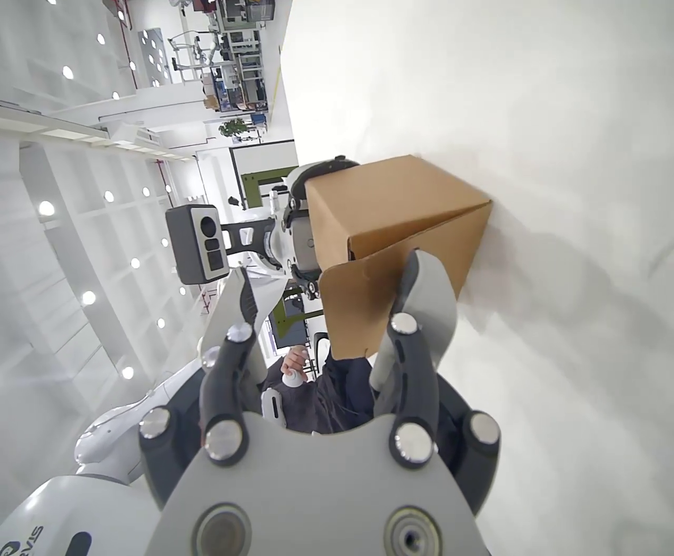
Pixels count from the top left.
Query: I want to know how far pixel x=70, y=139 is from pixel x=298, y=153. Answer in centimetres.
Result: 538 centimetres.
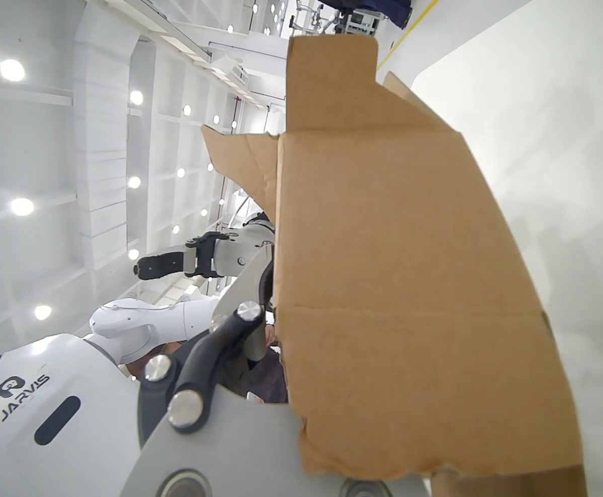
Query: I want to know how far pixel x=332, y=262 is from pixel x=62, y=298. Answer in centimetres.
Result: 505 centimetres.
